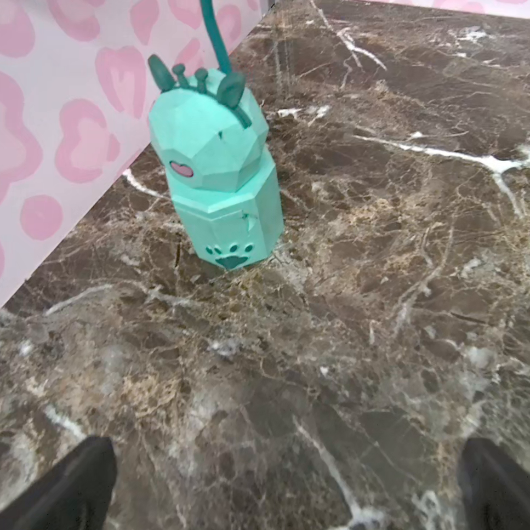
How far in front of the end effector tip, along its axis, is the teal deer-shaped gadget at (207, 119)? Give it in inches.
roughly 4.3 in
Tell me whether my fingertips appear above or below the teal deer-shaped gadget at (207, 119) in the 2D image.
below
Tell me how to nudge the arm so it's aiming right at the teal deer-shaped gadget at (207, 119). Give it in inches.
1.4 in left / 2.4 in up
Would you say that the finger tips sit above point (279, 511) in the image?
yes
